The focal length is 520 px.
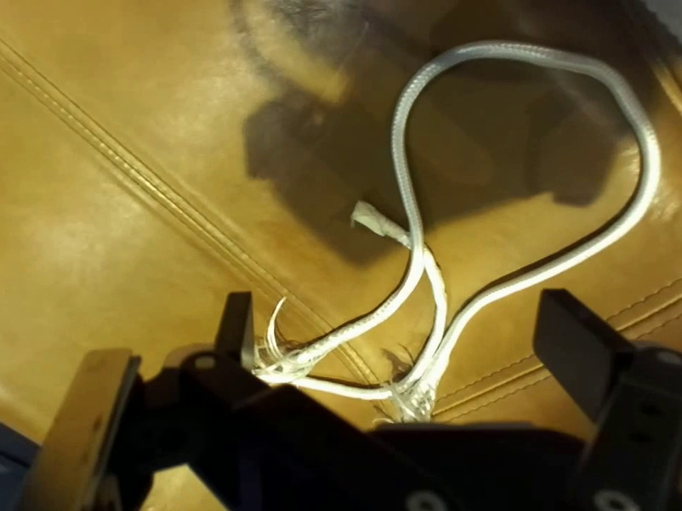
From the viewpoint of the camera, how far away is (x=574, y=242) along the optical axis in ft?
0.844

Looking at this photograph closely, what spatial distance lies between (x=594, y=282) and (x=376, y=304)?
10.8cm

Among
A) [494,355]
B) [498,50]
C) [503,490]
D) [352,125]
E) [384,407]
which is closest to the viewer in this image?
[503,490]

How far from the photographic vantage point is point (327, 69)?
0.241 m

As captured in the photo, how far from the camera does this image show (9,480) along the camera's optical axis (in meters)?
1.537

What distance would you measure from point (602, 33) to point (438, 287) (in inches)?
5.25

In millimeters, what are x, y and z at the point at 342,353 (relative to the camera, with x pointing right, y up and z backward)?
(0, -58, -309)

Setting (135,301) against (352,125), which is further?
(135,301)

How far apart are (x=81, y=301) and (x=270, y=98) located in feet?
0.562

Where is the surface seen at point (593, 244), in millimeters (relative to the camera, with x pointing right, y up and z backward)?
(116, 5, -250)

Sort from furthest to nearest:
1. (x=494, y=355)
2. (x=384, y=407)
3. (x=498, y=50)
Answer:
(x=384, y=407)
(x=494, y=355)
(x=498, y=50)

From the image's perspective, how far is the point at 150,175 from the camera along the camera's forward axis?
0.893 feet

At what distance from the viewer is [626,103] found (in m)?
0.229

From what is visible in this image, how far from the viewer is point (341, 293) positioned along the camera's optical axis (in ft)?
0.968

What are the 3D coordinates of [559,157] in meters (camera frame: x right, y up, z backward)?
(0.099, 0.045, -0.246)

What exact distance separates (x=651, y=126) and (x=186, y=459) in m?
0.228

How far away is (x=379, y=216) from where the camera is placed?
10.62 inches

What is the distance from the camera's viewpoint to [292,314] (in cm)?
30.3

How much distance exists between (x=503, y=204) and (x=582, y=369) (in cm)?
13.1

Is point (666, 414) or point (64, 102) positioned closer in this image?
point (666, 414)

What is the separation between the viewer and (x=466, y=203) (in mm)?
262

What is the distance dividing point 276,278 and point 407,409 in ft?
0.344

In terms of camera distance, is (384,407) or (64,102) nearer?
(64,102)
